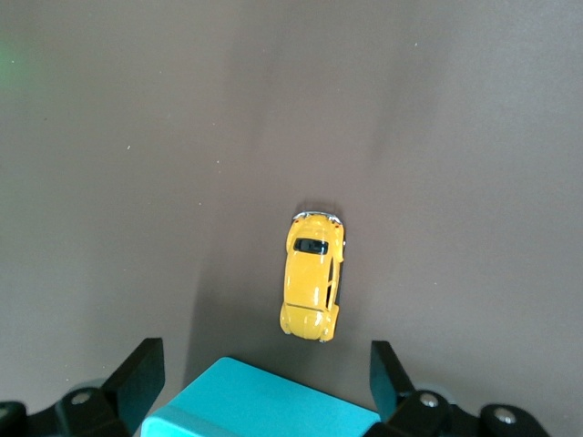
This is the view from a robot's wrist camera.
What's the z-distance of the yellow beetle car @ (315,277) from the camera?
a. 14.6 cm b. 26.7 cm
b. 26.7 cm
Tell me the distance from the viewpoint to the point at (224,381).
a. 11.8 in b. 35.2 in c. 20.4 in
a. 11.8 in
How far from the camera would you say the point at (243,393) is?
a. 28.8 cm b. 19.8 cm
a. 28.8 cm
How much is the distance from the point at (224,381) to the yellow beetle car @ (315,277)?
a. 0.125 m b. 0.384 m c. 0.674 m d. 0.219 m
a. 0.125 m
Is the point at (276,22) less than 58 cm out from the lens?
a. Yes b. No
a. Yes
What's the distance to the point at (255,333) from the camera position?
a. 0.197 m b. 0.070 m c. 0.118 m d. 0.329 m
d. 0.329 m
